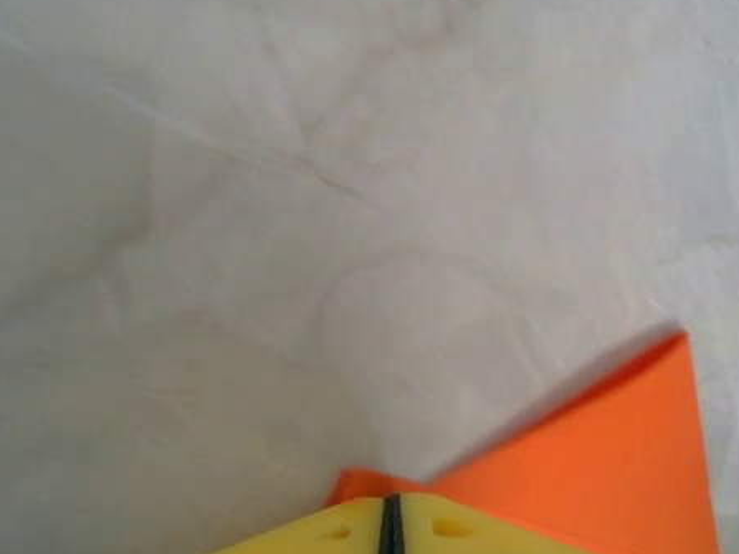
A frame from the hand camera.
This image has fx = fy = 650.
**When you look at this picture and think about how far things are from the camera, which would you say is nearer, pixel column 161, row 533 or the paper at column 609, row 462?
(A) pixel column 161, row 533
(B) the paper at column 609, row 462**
A

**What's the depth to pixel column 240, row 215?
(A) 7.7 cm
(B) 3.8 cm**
A

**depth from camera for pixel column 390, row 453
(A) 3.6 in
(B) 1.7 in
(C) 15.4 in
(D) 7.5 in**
A

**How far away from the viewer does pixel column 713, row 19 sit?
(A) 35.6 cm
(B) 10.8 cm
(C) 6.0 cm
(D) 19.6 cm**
B

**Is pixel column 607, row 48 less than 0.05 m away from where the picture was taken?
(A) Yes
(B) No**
B

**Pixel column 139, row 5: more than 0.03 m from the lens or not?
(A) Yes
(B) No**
A

